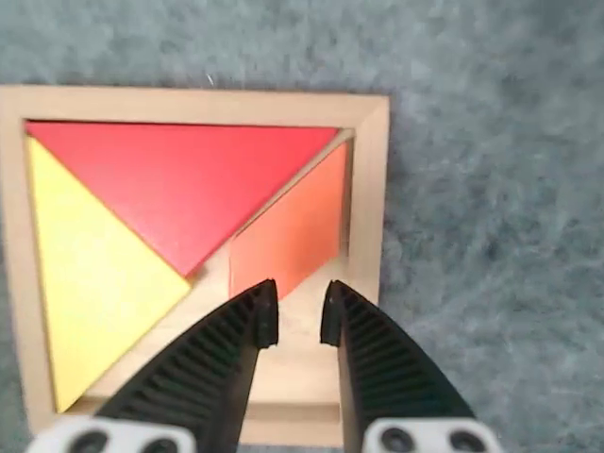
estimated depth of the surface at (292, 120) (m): 0.131
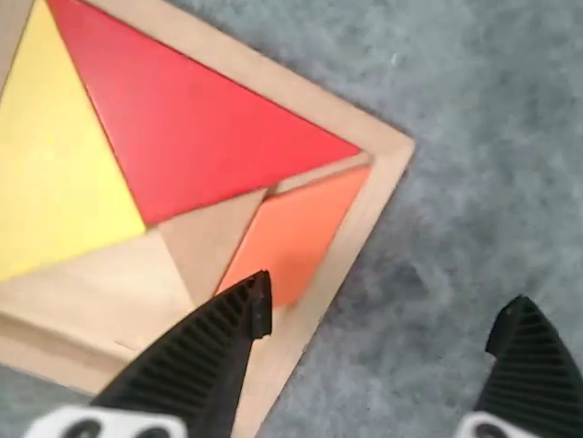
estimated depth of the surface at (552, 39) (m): 0.131
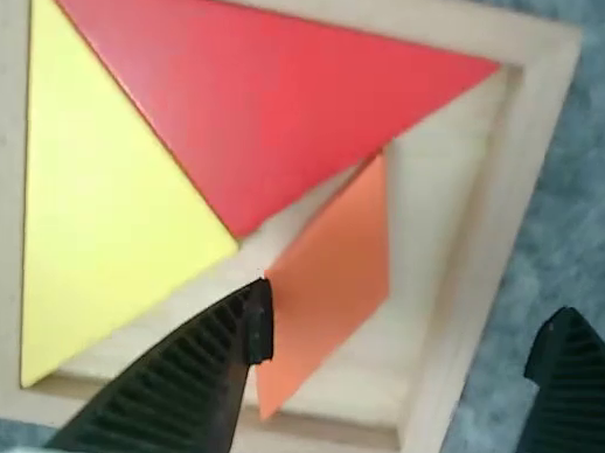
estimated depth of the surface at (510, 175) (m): 0.124
